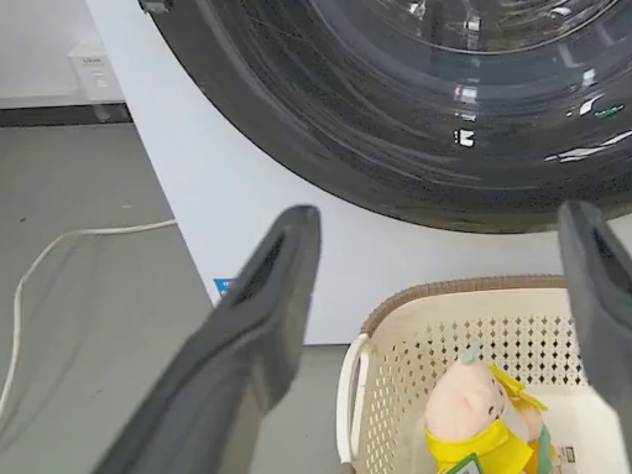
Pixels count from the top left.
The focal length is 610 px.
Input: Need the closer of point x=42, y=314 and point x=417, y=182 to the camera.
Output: Point x=417, y=182
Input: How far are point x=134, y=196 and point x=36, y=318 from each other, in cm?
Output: 25.4cm
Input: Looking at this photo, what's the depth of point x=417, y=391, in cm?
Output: 61.4cm
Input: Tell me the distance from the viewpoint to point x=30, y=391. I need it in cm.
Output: 80.1cm
